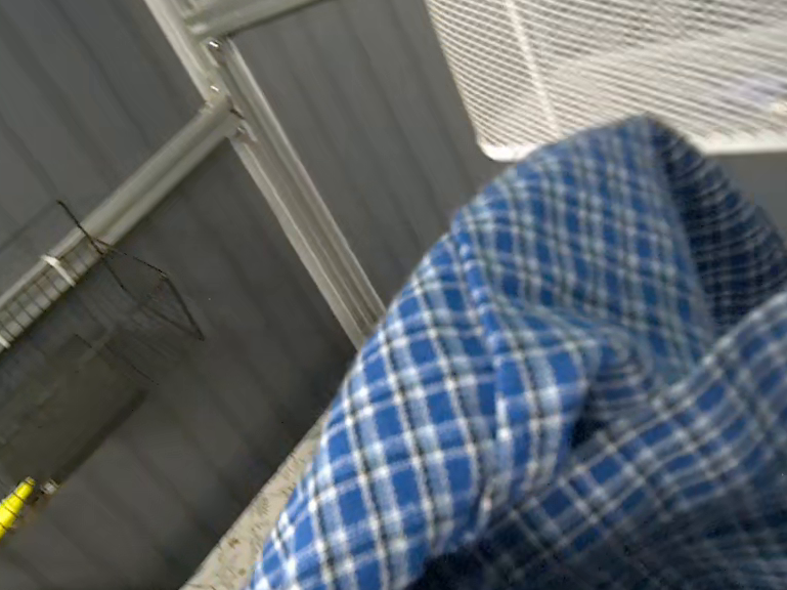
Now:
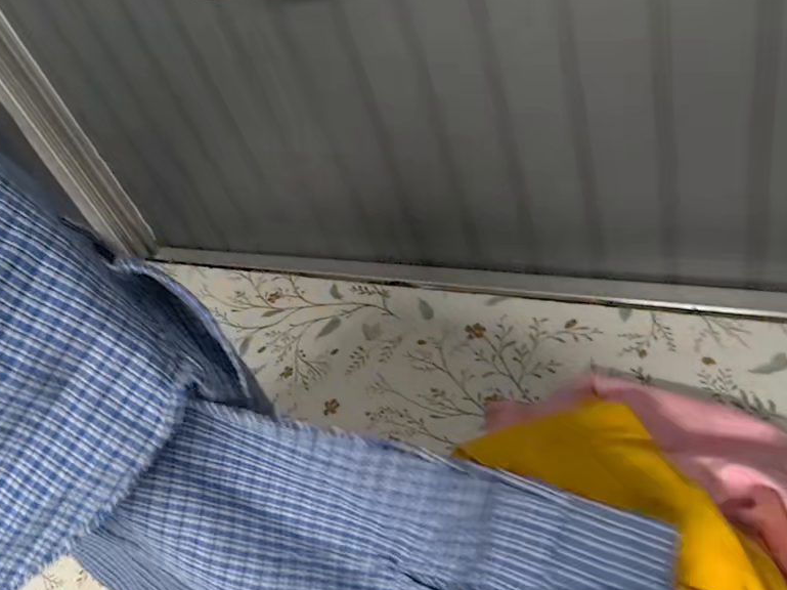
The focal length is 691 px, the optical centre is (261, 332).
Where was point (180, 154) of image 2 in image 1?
hidden
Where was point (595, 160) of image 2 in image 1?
out of view
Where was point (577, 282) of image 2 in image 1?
out of view
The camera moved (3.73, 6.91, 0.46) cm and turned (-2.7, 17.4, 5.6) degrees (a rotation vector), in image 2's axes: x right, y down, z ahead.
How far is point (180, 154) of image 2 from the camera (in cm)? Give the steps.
In image 1: hidden, so can't triangulate
Depth ≈ 80.7 cm
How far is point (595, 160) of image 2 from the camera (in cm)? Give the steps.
In image 1: out of view, so can't triangulate
Depth ≈ 53.6 cm
